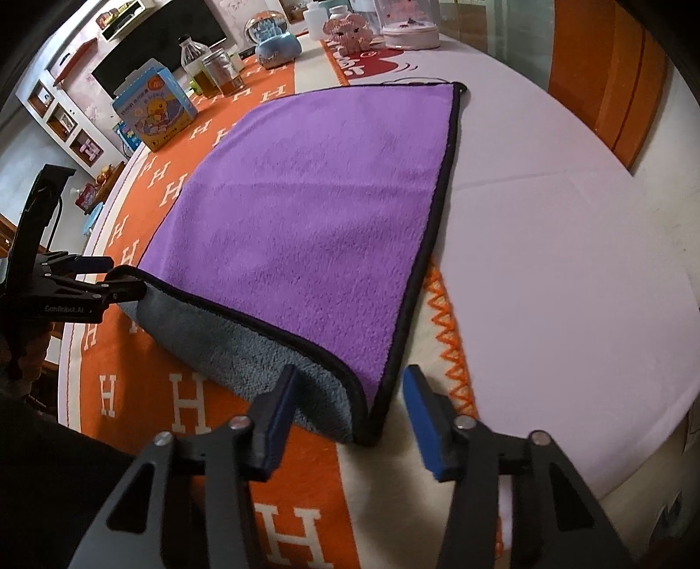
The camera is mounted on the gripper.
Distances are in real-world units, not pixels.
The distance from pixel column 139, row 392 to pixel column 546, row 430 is 29.9 cm.
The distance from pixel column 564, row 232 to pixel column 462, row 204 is 7.7 cm.
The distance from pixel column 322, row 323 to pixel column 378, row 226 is 6.9 cm.
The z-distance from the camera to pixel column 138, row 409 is 16.7 cm.
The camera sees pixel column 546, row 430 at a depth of 10.0 cm.
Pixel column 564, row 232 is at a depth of 13.5 cm.
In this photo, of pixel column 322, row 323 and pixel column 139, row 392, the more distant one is pixel column 139, row 392.
